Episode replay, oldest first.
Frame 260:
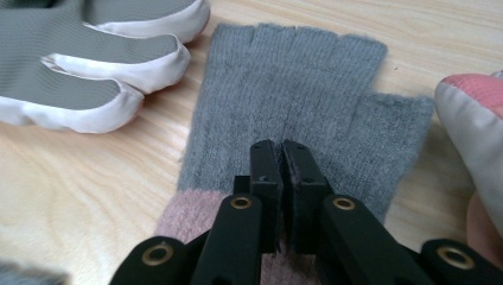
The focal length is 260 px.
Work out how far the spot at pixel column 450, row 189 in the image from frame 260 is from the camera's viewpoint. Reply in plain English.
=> It's 0.111 meters away.
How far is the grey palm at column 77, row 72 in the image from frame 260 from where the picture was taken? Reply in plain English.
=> It's about 0.123 meters away.
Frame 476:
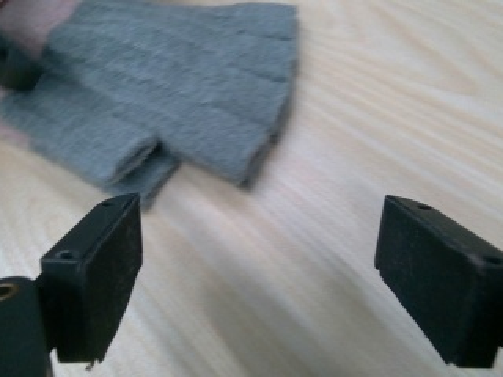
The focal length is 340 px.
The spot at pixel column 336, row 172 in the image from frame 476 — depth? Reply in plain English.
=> Looks like 0.142 meters.
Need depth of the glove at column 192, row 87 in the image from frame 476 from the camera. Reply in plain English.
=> Looks like 0.148 meters.
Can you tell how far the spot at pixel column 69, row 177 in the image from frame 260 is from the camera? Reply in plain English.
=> The camera is 0.129 meters from the spot at pixel column 69, row 177 in the image from frame 260.
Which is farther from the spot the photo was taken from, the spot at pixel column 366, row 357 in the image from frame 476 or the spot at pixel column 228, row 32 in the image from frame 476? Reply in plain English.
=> The spot at pixel column 228, row 32 in the image from frame 476 lies farther out.
